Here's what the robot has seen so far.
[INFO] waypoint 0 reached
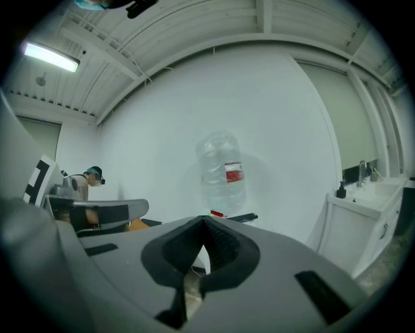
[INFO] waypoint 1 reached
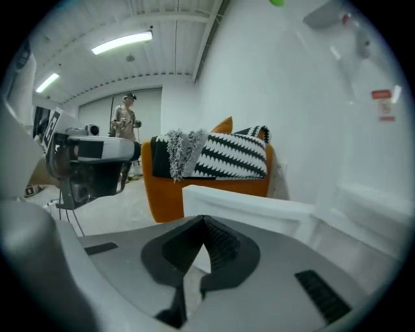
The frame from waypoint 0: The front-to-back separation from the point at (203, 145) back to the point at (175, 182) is 37.6 cm.
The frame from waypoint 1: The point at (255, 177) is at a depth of 41.3 cm.
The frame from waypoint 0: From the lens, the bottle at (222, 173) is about 49.0 cm away.
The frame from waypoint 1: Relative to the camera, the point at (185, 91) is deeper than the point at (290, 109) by 207.9 cm.
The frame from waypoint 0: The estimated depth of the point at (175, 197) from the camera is 90.6 cm.
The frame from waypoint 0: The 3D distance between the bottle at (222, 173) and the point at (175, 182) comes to 57.6 cm.
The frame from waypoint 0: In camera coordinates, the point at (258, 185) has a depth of 68.3 cm.
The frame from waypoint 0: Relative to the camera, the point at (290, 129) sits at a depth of 61.9 cm.
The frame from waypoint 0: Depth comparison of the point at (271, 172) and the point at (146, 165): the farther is the point at (146, 165).
